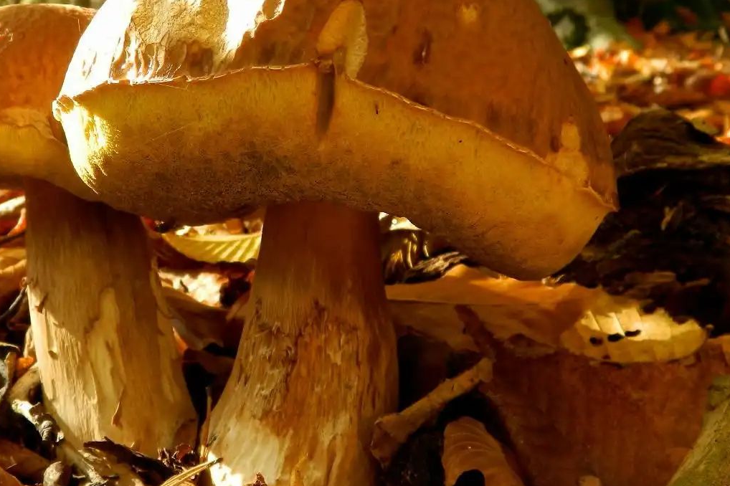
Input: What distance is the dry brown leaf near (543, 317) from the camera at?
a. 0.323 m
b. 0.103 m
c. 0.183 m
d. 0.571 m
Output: a
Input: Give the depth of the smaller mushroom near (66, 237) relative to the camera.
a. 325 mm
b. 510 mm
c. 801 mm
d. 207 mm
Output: a
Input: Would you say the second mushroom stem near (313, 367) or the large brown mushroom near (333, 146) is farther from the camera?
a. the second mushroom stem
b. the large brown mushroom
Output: a
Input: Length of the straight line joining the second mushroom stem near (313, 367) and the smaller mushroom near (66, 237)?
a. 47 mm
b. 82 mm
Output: b
